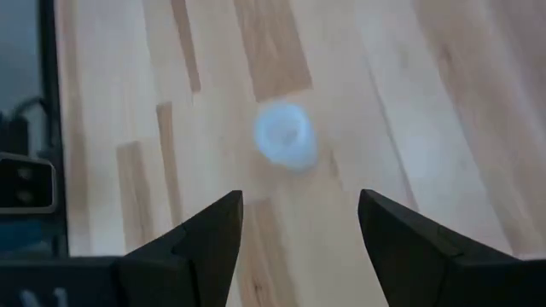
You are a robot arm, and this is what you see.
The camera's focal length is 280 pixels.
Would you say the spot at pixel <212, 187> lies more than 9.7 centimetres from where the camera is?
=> Yes
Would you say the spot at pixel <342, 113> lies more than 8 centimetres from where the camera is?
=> Yes
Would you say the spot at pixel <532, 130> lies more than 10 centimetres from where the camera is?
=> Yes
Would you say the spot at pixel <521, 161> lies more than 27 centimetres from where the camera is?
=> No
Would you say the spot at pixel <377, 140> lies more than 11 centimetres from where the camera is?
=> Yes
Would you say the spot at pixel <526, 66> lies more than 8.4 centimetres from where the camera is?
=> Yes
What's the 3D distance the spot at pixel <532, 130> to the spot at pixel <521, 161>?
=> Approx. 2 centimetres
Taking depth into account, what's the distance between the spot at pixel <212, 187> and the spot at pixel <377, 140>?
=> Approx. 13 centimetres
